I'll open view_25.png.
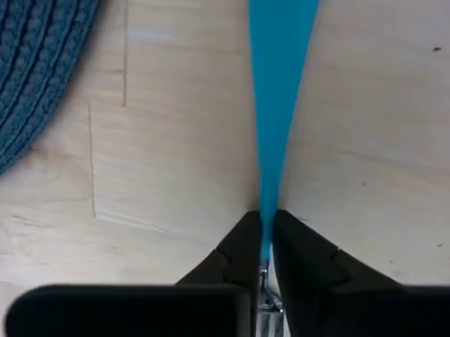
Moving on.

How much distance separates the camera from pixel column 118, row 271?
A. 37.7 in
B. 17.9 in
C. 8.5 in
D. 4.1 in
D
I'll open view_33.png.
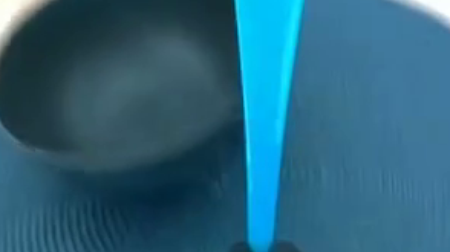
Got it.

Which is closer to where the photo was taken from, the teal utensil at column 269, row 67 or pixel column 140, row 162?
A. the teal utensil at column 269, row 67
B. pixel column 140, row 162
A
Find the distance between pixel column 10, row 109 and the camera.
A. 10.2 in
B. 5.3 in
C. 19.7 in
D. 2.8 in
A
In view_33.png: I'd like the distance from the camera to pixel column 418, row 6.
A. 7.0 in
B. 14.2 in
B
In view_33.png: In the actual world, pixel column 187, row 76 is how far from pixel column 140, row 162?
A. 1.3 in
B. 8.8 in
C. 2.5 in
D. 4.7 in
D
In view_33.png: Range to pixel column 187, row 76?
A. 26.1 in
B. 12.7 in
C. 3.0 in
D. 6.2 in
B
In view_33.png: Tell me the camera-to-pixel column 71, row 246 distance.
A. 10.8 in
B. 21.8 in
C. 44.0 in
A
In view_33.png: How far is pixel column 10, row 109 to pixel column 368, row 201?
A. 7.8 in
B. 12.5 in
A
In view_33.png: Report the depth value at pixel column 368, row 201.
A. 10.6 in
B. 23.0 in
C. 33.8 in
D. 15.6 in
A
